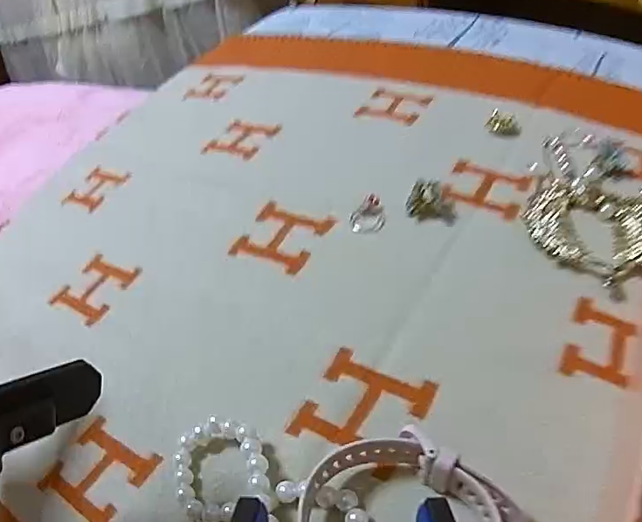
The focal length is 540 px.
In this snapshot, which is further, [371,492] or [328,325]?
[328,325]

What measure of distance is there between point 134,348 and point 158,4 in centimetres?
139.9

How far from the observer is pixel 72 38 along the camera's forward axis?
63.39 inches

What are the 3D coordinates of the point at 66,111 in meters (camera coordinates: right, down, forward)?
(-0.452, -0.289, 0.867)

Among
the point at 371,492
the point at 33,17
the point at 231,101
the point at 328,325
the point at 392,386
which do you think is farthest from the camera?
the point at 33,17

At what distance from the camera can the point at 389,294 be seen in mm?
238

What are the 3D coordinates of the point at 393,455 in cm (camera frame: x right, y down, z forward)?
(2.5, 6.7, 17.6)

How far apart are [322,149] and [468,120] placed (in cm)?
9.8

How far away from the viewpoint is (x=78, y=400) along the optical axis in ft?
0.496

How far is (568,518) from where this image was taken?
150mm

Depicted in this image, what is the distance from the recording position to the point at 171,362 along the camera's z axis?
23.3 centimetres

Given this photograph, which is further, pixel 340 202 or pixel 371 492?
pixel 340 202

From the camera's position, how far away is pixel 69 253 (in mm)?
315

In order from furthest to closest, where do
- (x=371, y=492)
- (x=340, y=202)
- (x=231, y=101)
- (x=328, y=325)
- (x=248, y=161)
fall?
(x=231, y=101) → (x=248, y=161) → (x=340, y=202) → (x=328, y=325) → (x=371, y=492)

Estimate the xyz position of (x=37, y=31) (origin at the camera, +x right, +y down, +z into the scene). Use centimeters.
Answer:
(-106.0, -93.1, 170.5)

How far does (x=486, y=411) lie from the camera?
7.35 inches

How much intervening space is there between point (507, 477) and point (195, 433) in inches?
4.68

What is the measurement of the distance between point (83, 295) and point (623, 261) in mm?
283

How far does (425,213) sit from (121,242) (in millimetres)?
177

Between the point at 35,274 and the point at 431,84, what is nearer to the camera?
the point at 35,274

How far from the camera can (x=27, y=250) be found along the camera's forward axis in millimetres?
332

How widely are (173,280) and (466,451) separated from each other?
0.561 ft

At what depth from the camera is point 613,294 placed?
0.706ft
